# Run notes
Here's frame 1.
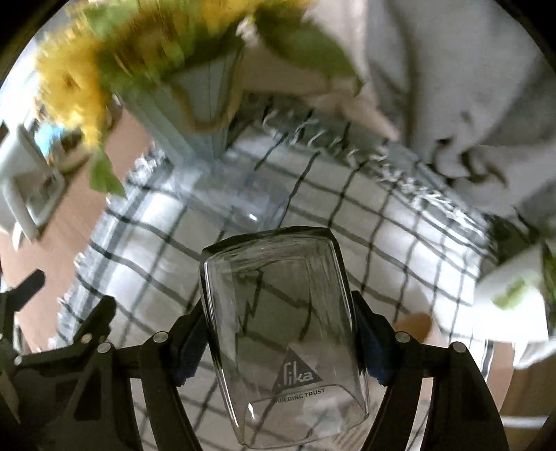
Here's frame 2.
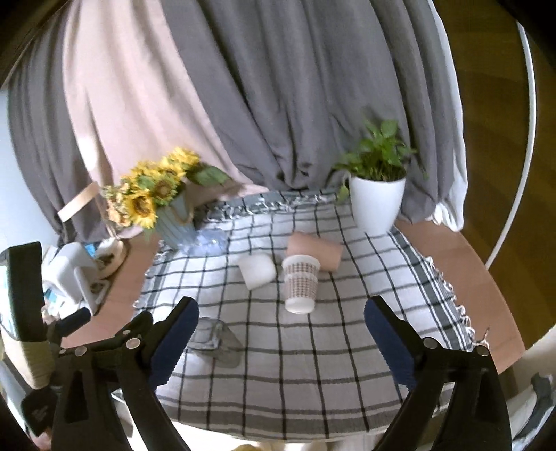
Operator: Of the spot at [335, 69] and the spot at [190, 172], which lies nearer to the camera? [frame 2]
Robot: the spot at [335, 69]
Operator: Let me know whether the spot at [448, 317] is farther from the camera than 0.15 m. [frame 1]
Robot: yep
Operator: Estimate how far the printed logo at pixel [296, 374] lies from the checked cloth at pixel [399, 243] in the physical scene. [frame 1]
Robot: ~0.247 m
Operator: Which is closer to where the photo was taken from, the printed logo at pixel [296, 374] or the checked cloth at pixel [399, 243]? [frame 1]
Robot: the printed logo
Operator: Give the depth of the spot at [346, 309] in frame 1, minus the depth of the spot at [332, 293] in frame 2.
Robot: -0.297 m
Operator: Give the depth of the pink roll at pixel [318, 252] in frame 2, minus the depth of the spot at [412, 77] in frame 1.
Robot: 0.219 m
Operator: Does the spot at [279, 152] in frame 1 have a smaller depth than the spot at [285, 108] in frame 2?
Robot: yep
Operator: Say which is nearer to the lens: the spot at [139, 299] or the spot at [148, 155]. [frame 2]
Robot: the spot at [139, 299]
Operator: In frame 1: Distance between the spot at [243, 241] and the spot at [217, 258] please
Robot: ~0.016 m
